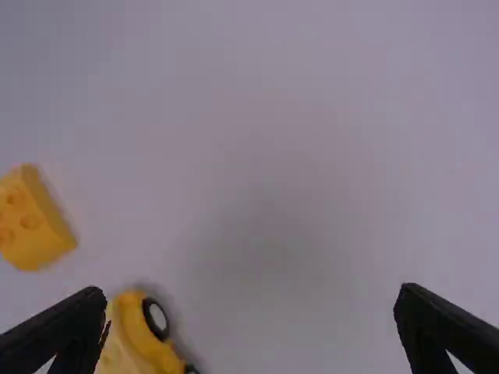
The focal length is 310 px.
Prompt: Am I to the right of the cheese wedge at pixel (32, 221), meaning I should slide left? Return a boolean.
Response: True

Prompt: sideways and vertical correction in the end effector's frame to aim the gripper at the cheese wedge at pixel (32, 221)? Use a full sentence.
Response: The alignment correction needed for the cheese wedge at pixel (32, 221) in the end effector's frame is 5.1 inches to the left and 0.8 inches down.

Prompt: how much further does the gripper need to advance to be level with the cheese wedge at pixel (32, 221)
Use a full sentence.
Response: The forward distance from the fingertips along the gripper's pointing direction to the cheese wedge at pixel (32, 221) is 3.2 inches.

